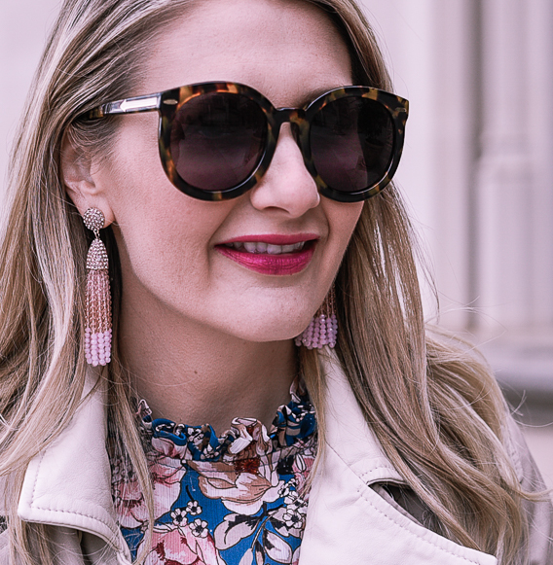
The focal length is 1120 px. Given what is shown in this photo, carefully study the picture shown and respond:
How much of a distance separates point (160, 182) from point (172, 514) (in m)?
0.51

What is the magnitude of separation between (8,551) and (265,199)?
2.07ft

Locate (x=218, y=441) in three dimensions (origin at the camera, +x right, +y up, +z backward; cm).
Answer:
(-9, -25, -176)

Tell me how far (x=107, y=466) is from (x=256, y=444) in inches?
9.6

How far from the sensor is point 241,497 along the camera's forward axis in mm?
1728

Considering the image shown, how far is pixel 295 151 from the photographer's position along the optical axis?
1.61 m

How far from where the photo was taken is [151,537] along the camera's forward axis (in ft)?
5.48

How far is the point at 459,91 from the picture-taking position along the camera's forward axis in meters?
4.12

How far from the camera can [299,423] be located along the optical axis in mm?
1830

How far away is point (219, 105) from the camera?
158 centimetres

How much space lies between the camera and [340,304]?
197cm

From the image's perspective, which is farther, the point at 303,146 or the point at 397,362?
the point at 397,362

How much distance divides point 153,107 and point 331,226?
32 cm

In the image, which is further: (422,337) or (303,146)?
(422,337)

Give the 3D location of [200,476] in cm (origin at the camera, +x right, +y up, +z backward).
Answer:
(-12, -31, -174)

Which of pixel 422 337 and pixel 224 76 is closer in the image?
pixel 224 76

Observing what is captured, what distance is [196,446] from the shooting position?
69.2 inches

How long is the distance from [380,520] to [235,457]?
25cm

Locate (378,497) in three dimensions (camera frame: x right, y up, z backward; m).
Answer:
(0.15, -0.33, -1.70)

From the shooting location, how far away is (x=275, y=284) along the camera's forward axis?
163 cm

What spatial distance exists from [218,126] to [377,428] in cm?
58
